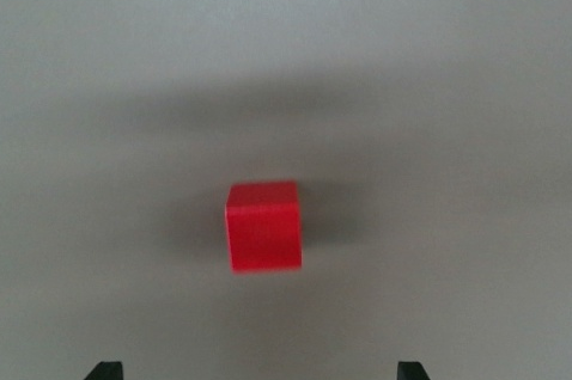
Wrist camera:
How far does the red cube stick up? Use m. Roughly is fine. About 0.05 m.
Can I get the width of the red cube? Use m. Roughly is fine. About 0.05 m.
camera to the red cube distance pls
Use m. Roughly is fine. About 0.30 m.
